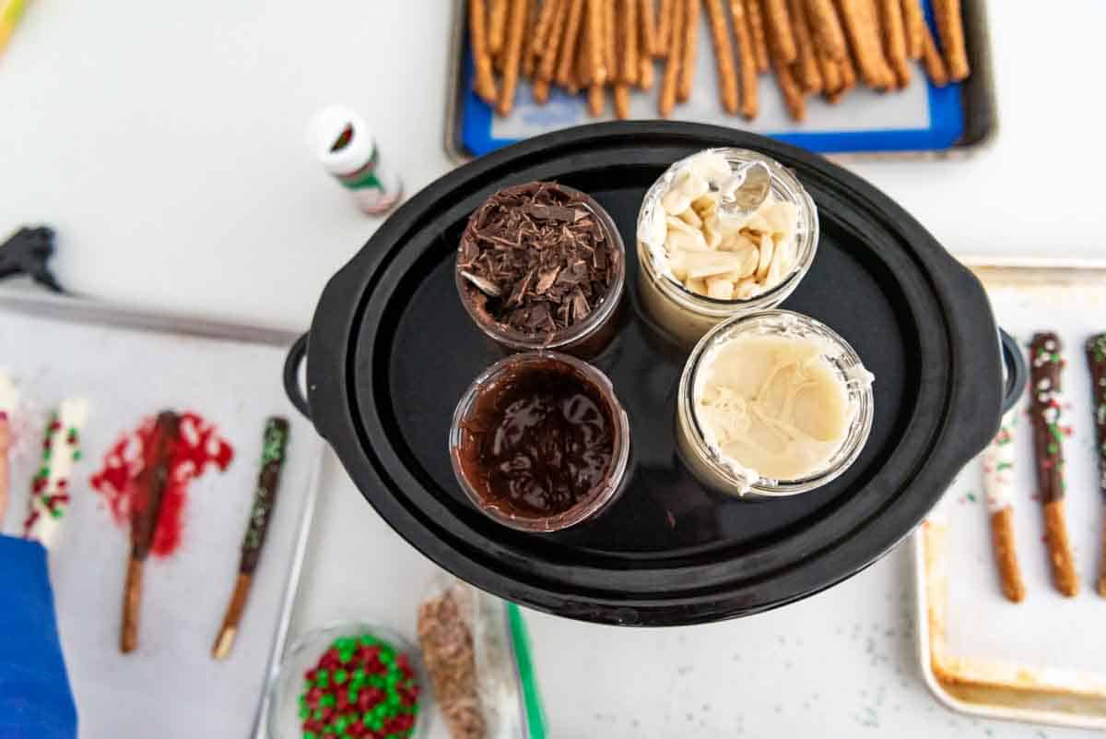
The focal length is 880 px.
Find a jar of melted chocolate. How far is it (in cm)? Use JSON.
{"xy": [540, 440], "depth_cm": 41.3}
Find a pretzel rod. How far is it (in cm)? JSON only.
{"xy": [1052, 454], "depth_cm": 55.6}
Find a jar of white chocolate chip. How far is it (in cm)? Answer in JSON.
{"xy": [719, 244], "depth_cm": 40.8}
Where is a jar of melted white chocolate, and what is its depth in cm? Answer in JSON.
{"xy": [773, 405], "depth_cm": 40.6}
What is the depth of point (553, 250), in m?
0.406
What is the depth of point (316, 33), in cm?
74.0
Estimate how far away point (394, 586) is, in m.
0.613
